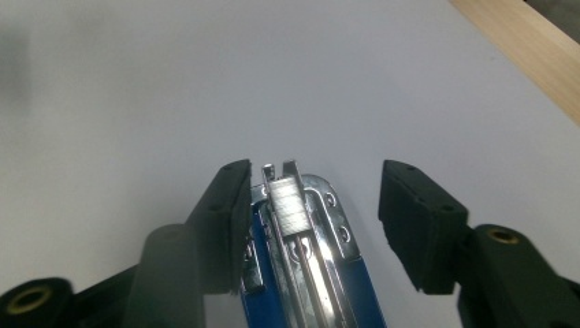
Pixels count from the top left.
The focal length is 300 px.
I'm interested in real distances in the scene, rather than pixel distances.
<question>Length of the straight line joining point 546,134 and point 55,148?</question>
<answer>29.9cm</answer>
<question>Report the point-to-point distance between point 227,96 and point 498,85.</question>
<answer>18.5cm</answer>
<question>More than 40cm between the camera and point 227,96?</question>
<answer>No</answer>
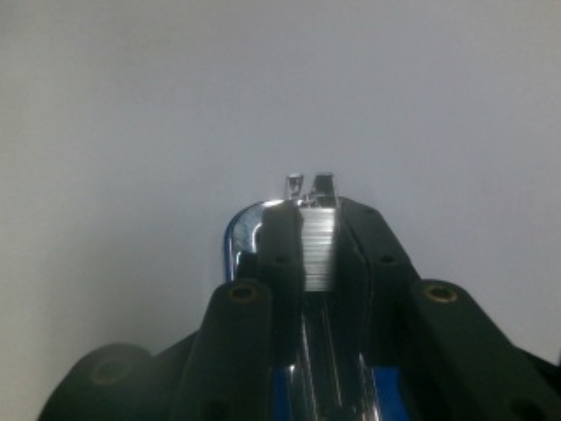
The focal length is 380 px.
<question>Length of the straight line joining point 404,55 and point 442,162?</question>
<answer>6.6cm</answer>
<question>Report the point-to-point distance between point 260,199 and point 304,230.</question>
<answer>6.5cm</answer>
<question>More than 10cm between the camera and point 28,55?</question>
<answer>Yes</answer>
